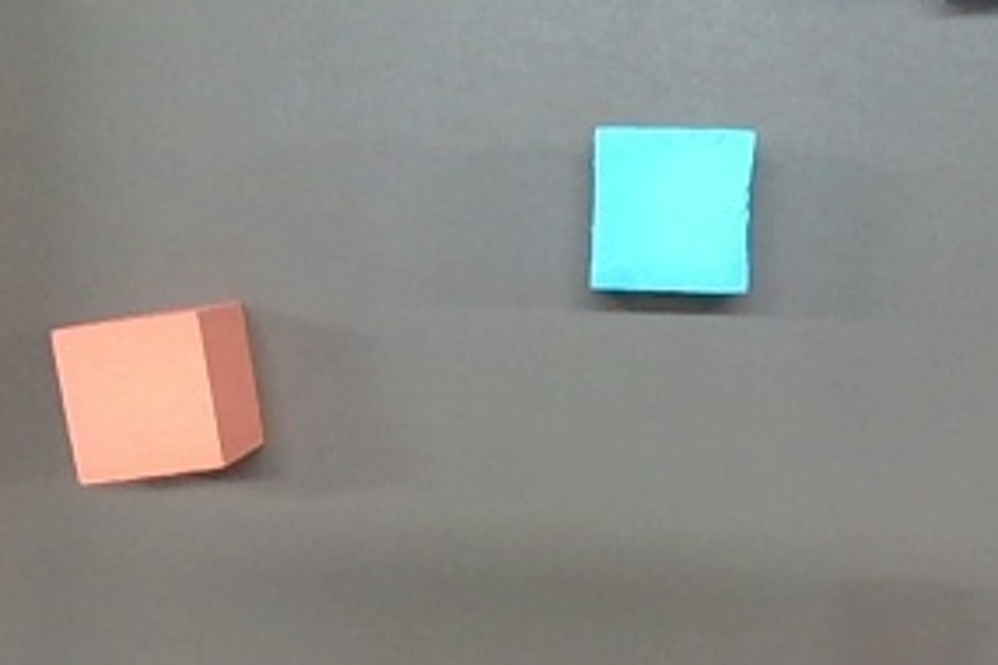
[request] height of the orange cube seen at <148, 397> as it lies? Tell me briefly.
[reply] The orange cube seen at <148, 397> rises 57mm from the work surface.
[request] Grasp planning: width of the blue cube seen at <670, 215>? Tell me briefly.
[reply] The blue cube seen at <670, 215> is roughly 56mm across.
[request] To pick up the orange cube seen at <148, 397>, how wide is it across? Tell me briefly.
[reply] In reality, the orange cube seen at <148, 397> is 75mm wide.
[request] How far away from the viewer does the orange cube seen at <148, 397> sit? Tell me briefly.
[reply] The camera sees the orange cube seen at <148, 397> at a depth of 532mm.
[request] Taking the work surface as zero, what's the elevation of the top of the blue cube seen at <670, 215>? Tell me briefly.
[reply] The top of the blue cube seen at <670, 215> is 57mm above the work surface.
